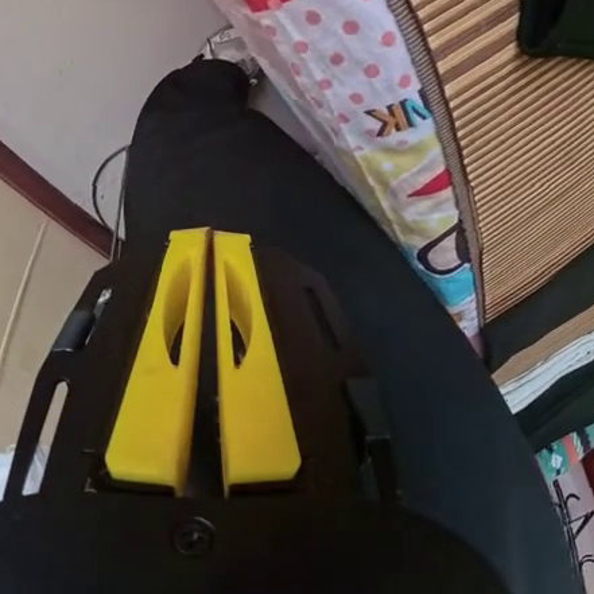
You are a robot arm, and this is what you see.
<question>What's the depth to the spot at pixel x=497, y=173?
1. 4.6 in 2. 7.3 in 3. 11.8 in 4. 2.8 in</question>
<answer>3.</answer>
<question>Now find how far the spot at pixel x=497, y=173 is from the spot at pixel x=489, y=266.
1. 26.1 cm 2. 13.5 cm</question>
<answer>2.</answer>
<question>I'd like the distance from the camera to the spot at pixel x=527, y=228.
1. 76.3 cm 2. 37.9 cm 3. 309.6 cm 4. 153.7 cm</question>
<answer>2.</answer>
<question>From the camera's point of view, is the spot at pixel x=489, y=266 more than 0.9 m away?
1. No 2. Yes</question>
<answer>1.</answer>
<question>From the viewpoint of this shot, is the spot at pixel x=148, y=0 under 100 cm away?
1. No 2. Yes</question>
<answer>2.</answer>
